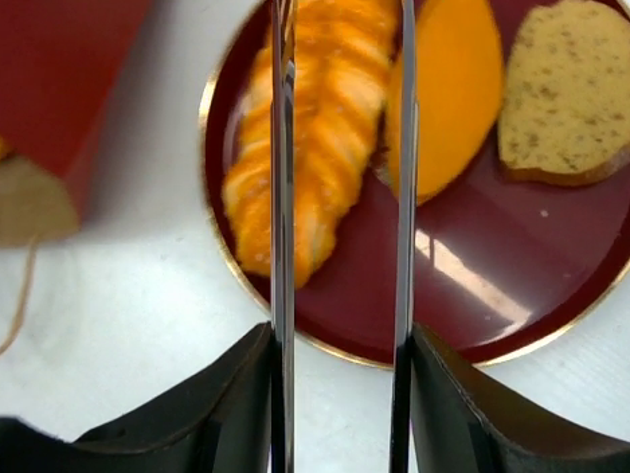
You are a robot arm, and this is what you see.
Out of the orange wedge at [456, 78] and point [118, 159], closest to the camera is the orange wedge at [456, 78].
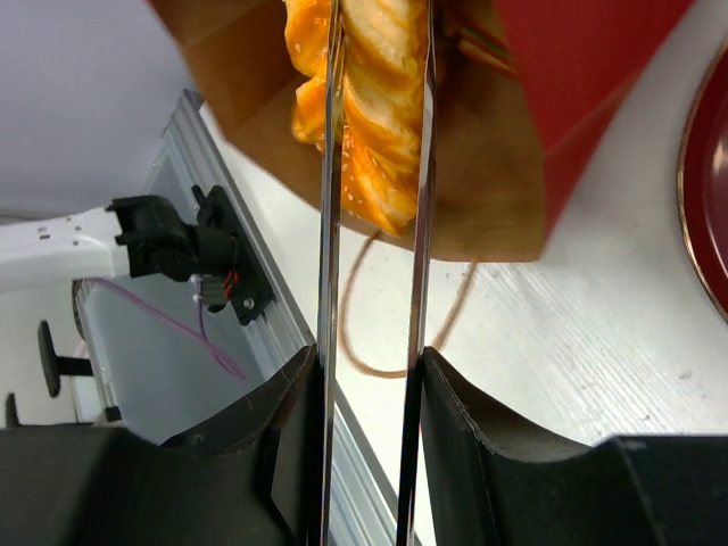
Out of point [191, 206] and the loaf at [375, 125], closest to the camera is the loaf at [375, 125].
